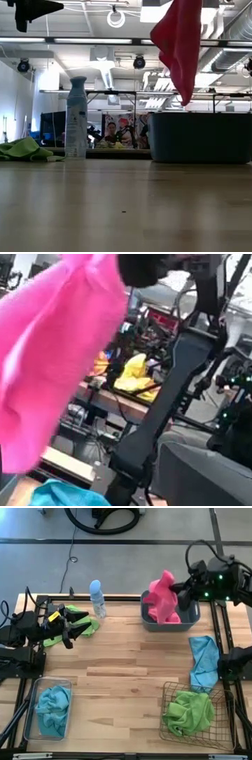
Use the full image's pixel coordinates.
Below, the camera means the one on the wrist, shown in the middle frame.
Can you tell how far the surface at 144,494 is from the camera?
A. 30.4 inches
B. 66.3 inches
A.
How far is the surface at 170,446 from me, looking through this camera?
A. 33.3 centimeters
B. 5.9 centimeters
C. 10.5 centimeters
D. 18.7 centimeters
C.
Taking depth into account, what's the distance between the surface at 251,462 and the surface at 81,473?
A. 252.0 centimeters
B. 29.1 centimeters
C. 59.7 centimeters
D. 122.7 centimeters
D.
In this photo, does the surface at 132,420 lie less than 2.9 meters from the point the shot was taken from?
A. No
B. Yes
B.
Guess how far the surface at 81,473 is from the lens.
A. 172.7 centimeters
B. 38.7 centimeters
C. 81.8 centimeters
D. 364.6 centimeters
C.
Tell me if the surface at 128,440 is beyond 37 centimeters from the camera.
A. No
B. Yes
B.
